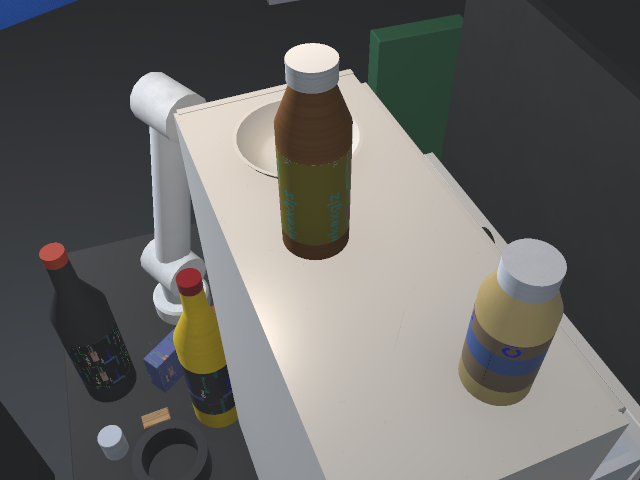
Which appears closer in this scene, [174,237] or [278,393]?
[278,393]

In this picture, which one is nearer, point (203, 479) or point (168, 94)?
point (168, 94)

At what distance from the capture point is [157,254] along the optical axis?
1005 mm

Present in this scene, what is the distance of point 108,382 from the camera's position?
3.132ft

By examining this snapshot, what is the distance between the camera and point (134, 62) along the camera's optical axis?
3.120m

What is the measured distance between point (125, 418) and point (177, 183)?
14.24 inches

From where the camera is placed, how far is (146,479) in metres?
0.861

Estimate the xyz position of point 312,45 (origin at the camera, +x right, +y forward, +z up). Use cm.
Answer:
(-0.4, 36.5, 10.9)

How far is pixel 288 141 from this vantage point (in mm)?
375

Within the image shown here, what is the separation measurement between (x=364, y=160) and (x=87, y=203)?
2150 mm

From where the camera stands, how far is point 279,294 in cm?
42.4

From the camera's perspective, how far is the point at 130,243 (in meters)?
1.215

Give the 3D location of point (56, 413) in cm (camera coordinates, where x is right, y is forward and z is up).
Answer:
(-75.5, 186.9, -49.7)

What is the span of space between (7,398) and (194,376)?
1314 mm

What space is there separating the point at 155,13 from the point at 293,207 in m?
3.357

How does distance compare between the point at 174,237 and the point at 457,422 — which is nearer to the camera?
the point at 457,422

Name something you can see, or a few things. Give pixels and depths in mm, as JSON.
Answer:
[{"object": "bottle", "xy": [87, 329], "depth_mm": 861}]

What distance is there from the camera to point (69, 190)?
8.235 ft
